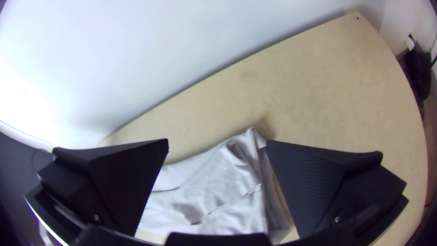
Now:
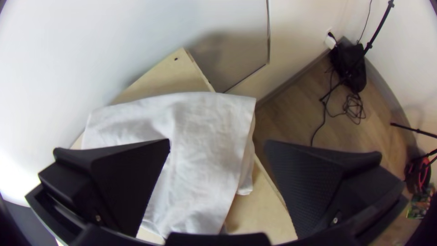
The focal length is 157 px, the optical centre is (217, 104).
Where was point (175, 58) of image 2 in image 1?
[357, 18]
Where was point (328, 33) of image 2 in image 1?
[409, 34]
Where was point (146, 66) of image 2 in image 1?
[319, 15]
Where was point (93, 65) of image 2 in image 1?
out of view
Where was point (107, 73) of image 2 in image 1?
[291, 6]
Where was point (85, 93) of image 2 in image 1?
[257, 18]
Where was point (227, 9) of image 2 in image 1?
out of view
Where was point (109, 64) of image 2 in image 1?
out of view
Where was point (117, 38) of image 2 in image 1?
out of view
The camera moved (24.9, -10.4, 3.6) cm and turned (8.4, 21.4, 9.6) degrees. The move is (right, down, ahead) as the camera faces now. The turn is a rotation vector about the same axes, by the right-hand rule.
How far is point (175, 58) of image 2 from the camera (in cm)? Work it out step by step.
Match in image 1: (357, 18)
Lens distortion: too large to triangulate
Estimated depth ~ 27.2 cm
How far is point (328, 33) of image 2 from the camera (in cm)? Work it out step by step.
Match in image 1: (409, 34)
Lens distortion: too large to triangulate
Estimated depth ~ 72.0 cm
